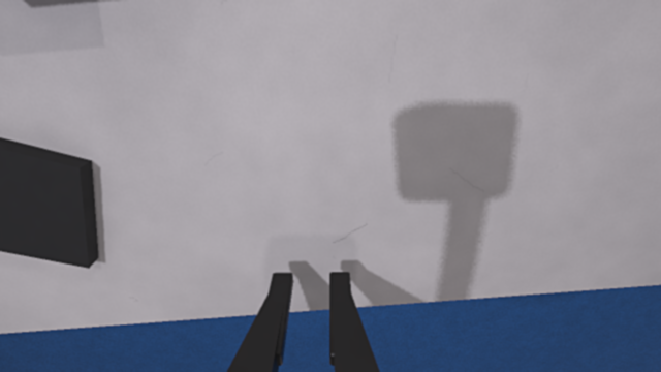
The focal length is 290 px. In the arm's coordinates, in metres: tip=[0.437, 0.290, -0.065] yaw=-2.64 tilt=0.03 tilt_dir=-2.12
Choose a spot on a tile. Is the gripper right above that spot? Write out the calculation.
Tile: pixel (46, 205)
Going straight down, the gripper lands at: (312, 254)
Gap right in the picture ≈ -0.108 m
Gap up in the picture ≈ 0.038 m
Picture right, in the arm's axes = (cos(yaw), sin(yaw)) = (cos(-2.64), sin(-2.64)) = (-0.877, -0.481)
Picture up, in the arm's axes = (-sin(yaw), cos(yaw)) = (0.481, -0.877)
Move = gap right · picture right + gap up · picture up = -0.108 · (-0.877, -0.481) + 0.038 · (0.481, -0.877) = (0.113, 0.019) m
Target = tip + move = (0.437, 0.290) + (0.113, 0.019) = (0.550, 0.309) m
Length of the move = √(0.113² + 0.019²) = 0.115 m
Lined up (within 0.02 m)? 0.115 ≥ 0.02, so no
